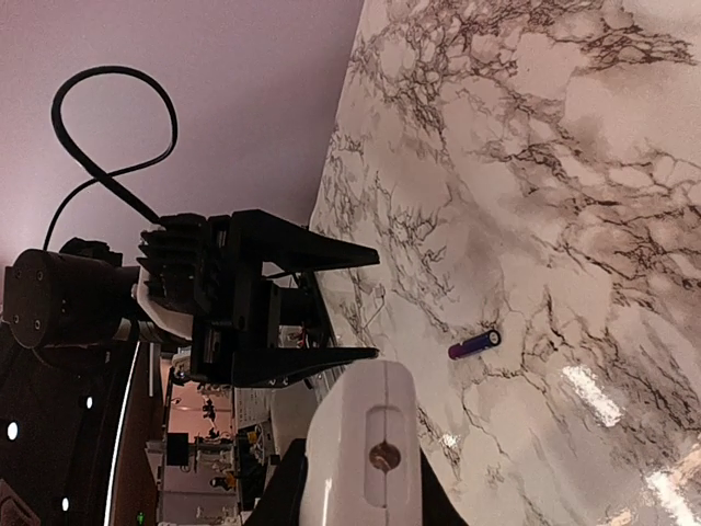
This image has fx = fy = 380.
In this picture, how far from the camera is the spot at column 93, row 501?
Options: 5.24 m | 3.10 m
3.10 m
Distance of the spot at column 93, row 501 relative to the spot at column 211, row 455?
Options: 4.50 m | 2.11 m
2.11 m
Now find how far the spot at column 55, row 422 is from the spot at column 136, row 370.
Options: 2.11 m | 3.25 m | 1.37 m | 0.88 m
1.37 m
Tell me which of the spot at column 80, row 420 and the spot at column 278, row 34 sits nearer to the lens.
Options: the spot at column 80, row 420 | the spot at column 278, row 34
the spot at column 278, row 34
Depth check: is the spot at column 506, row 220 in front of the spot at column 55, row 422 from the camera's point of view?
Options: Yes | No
Yes
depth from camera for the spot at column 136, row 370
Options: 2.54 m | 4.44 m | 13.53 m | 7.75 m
4.44 m
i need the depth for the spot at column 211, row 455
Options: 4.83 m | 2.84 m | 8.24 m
2.84 m
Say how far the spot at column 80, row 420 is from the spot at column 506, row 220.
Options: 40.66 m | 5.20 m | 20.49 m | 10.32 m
5.20 m
